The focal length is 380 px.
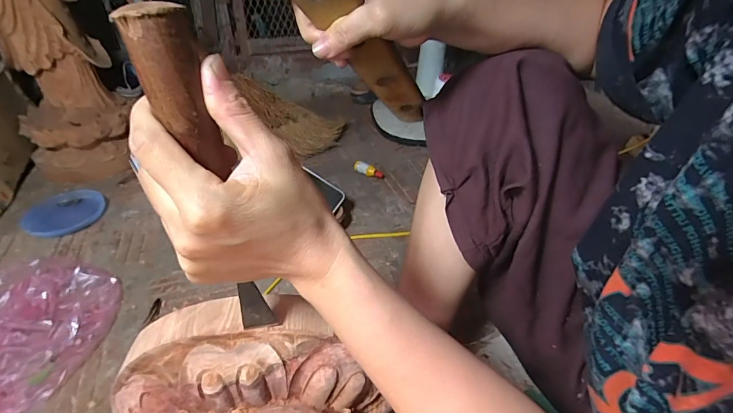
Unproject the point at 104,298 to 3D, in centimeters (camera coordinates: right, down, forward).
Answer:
(-41.0, 14.5, 59.0)

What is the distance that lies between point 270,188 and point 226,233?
0.03 metres

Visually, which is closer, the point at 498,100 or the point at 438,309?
the point at 498,100

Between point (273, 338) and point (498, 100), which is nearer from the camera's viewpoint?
point (273, 338)

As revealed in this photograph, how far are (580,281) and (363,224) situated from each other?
0.46m

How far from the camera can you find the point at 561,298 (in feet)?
1.23

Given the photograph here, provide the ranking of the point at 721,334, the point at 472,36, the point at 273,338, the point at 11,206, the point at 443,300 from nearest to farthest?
the point at 721,334 < the point at 273,338 < the point at 472,36 < the point at 443,300 < the point at 11,206

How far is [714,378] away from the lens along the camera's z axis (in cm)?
17.9

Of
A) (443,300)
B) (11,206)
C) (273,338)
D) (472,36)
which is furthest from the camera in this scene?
(11,206)

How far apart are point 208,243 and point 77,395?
47.8 centimetres

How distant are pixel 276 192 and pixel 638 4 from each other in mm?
304

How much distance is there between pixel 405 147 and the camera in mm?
988

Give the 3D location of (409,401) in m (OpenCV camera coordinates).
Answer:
(0.024, 0.109, 0.211)

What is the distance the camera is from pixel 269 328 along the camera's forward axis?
0.27 meters

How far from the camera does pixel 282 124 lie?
3.008 ft

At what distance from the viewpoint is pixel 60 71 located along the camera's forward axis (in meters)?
0.81

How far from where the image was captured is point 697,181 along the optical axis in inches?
8.10

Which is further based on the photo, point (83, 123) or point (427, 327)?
point (83, 123)

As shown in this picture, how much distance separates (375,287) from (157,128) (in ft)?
0.45

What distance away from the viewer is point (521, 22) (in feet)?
1.05

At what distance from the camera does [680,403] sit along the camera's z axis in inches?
7.54

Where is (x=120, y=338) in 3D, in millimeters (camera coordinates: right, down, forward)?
(-356, 191, 545)

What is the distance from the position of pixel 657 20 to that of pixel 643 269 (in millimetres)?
174
